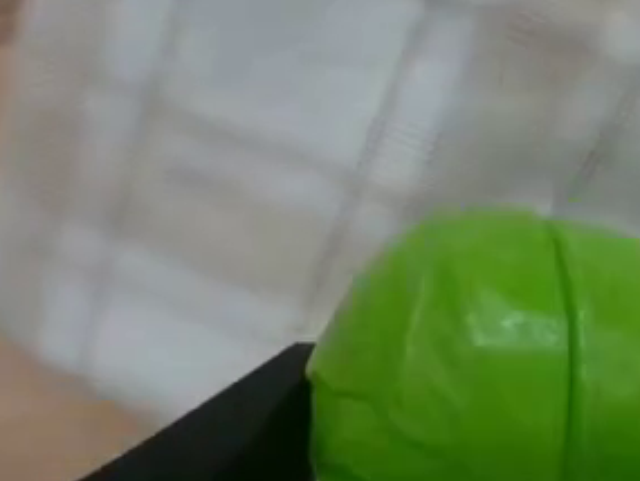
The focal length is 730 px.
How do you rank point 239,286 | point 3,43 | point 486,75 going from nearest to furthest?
1. point 486,75
2. point 239,286
3. point 3,43

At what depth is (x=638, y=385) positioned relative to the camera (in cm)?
7.7

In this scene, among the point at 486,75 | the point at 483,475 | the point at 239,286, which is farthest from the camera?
the point at 239,286

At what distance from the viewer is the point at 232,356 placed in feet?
0.50

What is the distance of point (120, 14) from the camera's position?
5.17 inches

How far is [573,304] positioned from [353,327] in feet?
0.09

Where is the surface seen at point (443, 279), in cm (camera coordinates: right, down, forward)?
(1.5, 0.5, 8.4)

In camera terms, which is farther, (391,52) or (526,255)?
(391,52)

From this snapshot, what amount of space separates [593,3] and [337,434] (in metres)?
0.08

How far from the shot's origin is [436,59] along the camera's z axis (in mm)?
126

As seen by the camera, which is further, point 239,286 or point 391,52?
point 239,286

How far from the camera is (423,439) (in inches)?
3.13

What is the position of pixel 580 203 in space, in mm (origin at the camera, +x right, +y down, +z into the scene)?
(49, -7, 131)

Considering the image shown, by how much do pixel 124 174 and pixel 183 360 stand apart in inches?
1.57

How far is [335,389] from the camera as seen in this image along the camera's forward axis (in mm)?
89

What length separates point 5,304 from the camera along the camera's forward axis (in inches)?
6.19

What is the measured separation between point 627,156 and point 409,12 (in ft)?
0.15

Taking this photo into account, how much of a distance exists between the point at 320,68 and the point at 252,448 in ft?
0.24

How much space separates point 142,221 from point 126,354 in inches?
1.17

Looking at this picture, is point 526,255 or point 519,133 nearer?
point 526,255

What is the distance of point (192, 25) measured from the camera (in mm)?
130

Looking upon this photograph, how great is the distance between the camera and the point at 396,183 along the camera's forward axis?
0.445ft

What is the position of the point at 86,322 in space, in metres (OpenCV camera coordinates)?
(-0.046, 0.016, 0.155)
